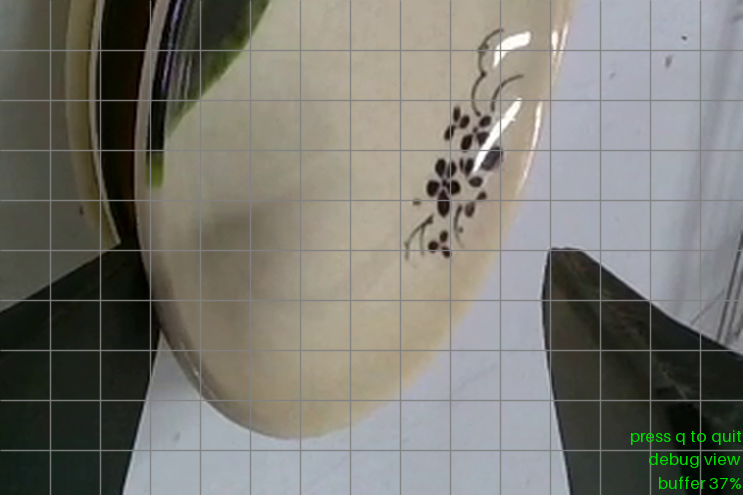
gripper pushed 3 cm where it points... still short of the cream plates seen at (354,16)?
Yep.

